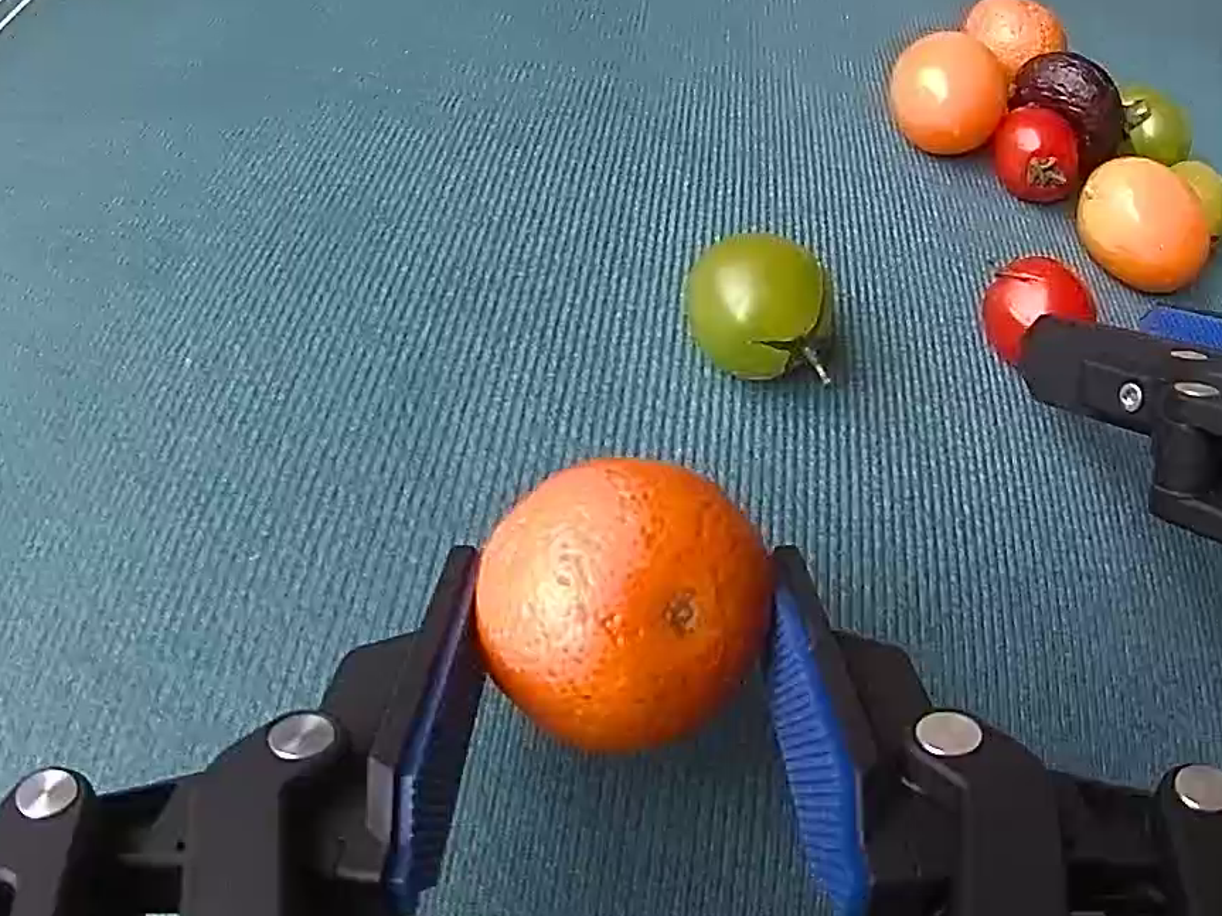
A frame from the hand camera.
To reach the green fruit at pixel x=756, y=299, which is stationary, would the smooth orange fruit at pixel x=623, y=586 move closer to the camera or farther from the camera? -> farther
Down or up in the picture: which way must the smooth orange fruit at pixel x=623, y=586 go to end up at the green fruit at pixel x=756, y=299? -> up
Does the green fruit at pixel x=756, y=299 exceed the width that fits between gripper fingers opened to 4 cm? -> nope
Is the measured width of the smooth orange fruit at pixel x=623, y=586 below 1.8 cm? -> nope
